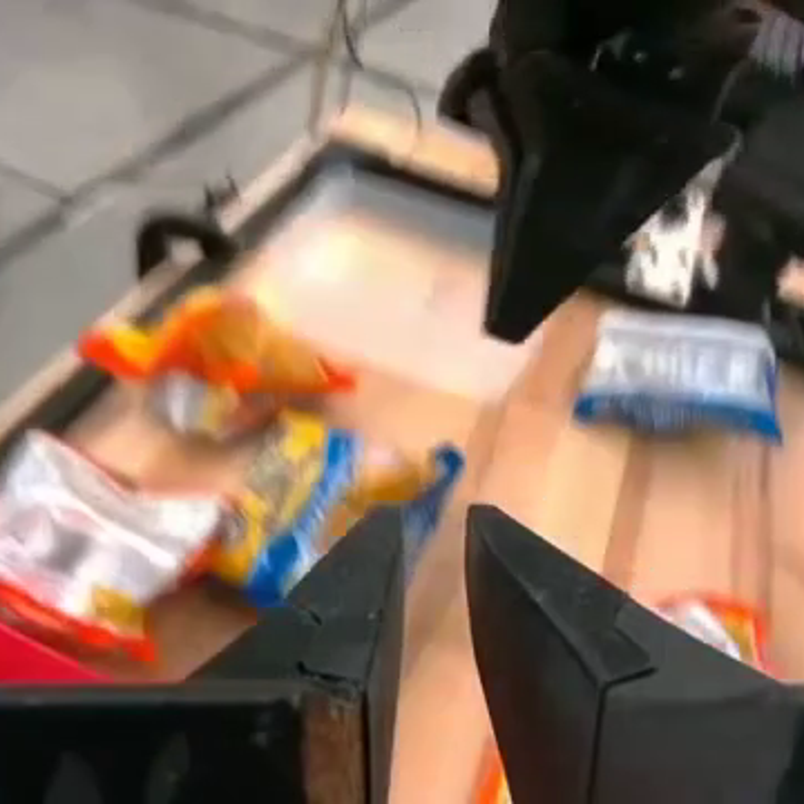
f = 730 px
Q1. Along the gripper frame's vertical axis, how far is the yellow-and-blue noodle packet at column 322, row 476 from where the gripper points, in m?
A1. down: 0.109

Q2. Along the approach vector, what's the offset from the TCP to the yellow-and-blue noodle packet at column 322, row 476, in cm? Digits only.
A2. 25.1

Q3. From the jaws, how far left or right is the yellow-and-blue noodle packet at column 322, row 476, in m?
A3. left: 0.036

